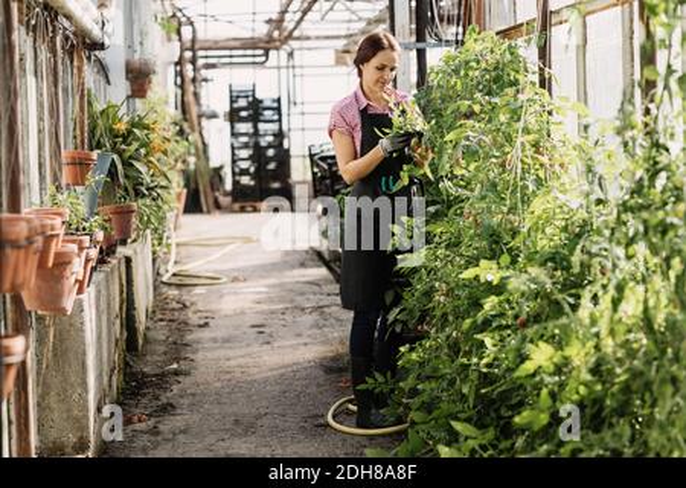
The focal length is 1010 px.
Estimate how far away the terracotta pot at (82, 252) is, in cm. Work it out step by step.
Edges: (80, 235), (79, 280)
Physical span ≈ 15.8 cm
Apparent span = √((80 - 79)² + (280 - 235)²) = 45 px
Depth = focal length · physical span / apparent span = 1010 · 15.8 / 45 = 354.6 cm
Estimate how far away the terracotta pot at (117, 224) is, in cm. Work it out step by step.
Edges: (119, 204), (119, 242)
Physical span ≈ 22.1 cm
Apparent span = 242 - 204 = 38 px
Depth = focal length · physical span / apparent span = 1010 · 22.1 / 38 = 587.4 cm
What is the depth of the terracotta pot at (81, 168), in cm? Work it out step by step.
Edges: (79, 149), (79, 186)
Physical span ≈ 16.7 cm
Apparent span = 186 - 149 = 37 px
Depth = focal length · physical span / apparent span = 1010 · 16.7 / 37 = 455.9 cm
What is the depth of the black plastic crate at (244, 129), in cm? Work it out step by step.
Edges: (232, 127), (253, 128)
Physical span ≈ 37.9 cm
Apparent span = √((253 - 232)² + (128 - 127)²) = 21 px
Depth = focal length · physical span / apparent span = 1010 · 37.9 / 21 = 1822.8 cm
